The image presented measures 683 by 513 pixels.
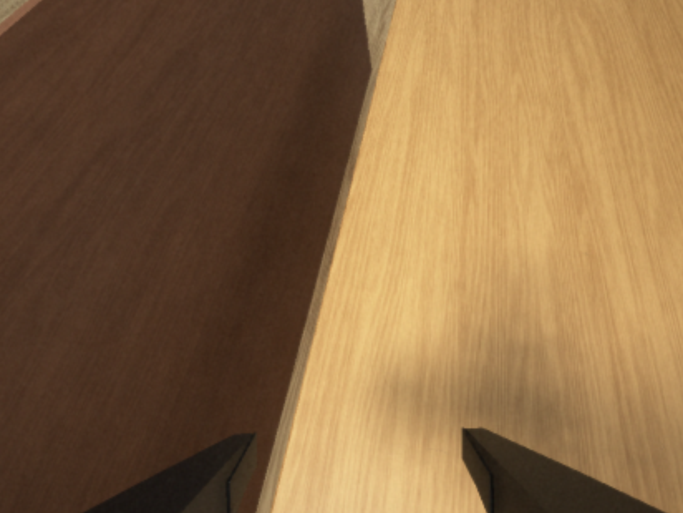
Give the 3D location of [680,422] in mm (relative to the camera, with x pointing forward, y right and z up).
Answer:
(213, 216, -106)

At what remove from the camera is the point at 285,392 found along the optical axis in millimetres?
1034

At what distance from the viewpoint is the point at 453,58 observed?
17.10 inches

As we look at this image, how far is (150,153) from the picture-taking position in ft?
1.633

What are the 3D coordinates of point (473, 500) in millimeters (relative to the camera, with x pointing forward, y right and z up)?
(218, 83, -153)

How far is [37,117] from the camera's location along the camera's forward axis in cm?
36.4

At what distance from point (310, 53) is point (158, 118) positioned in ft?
2.117

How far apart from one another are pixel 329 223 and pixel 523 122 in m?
0.953

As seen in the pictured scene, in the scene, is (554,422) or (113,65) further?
(113,65)

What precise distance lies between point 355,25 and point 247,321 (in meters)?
1.264

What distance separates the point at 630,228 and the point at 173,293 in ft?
1.924

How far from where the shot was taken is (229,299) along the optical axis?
71.6cm

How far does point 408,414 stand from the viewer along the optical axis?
0.249 meters

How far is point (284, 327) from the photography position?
0.983 metres

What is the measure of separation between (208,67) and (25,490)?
0.608 metres

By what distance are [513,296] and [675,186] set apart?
0.181 m

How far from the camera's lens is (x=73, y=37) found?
38.8 centimetres

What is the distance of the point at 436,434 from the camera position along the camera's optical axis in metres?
0.240

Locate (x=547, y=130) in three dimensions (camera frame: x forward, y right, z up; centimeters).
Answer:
(34.8, 21.5, 13.0)
